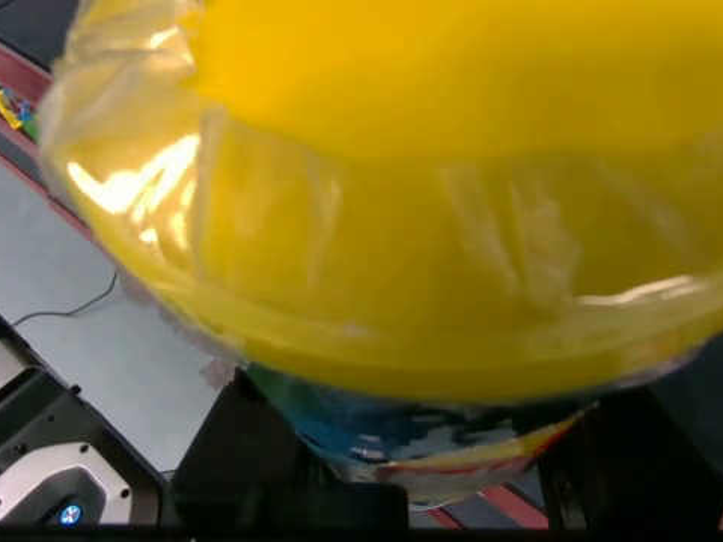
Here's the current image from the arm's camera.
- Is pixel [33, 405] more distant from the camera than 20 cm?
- Yes
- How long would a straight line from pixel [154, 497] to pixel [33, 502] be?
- 9.9 cm
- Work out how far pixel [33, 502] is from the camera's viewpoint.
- 42.1 cm
